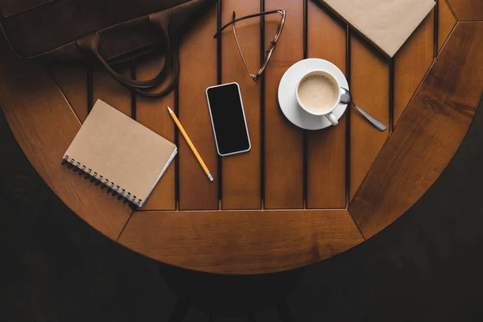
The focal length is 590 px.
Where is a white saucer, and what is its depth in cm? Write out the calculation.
Position in the image: (291, 93)
Endpoints: (299, 126), (315, 58)
Size in pixels = √((315 − 299)² + (126 − 58)²) = 70 px
True size ≈ 14.0 cm
Distance from the camera = focal length × true size ÷ size in pixels = 590 × 14.0 ÷ 70 = 118.0 cm
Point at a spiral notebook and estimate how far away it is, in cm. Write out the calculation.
Position in the image: (119, 154)
Endpoints: (78, 132), (160, 177)
Size in pixels = √((160 − 78)² + (177 − 132)²) = 94 px
True size ≈ 18.6 cm
Distance from the camera = focal length × true size ÷ size in pixels = 590 × 18.6 ÷ 94 = 116.7 cm
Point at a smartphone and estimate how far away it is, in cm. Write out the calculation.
Position in the image: (228, 119)
Endpoints: (220, 84), (235, 154)
Size in pixels = √((235 − 220)² + (154 − 84)²) = 72 px
True size ≈ 14.1 cm
Distance from the camera = focal length × true size ÷ size in pixels = 590 × 14.1 ÷ 72 = 115.5 cm
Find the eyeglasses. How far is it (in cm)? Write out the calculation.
Position in the image: (271, 43)
Endpoints: (246, 71), (270, 10)
Size in pixels = √((270 − 246)² + (71 − 10)²) = 66 px
True size ≈ 12.9 cm
Distance from the camera = focal length × true size ÷ size in pixels = 590 × 12.9 ÷ 66 = 115.3 cm
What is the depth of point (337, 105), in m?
1.174
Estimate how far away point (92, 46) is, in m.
1.132
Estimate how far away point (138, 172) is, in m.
1.174
